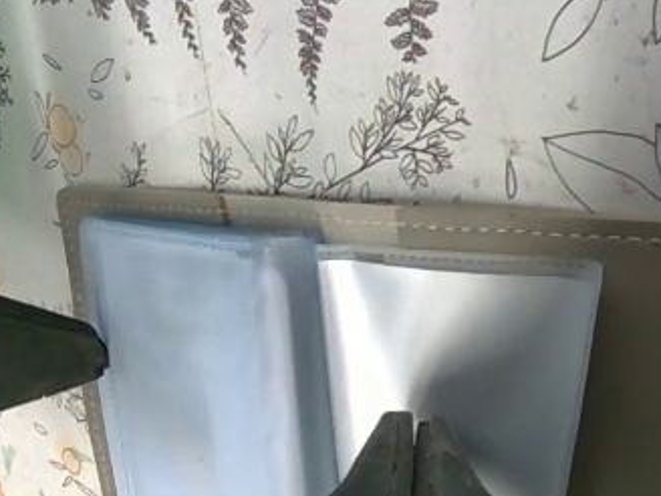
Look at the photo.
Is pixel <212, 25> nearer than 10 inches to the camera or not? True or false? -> True
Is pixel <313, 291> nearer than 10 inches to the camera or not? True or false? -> True
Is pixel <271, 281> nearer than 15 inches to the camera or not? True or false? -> True
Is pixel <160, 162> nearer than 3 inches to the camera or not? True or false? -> False
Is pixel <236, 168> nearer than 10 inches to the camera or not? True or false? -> True
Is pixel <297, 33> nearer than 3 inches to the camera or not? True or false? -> False
